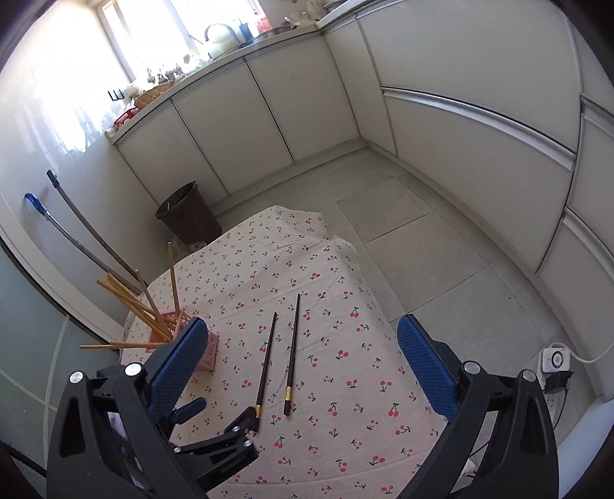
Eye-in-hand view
Q1. How far off is the spot at pixel (252, 207) from whoever took this picture?
A1. 124.6 centimetres.

Q2. what depth is the spot at pixel (469, 322) at
A2. 46.0 centimetres.

Q3. Tell me the distance from the camera to the spot at pixel (237, 134).
A3. 105.0 centimetres.

Q4. Distance of the spot at pixel (321, 422) from the lens?
A4. 24.0 centimetres.

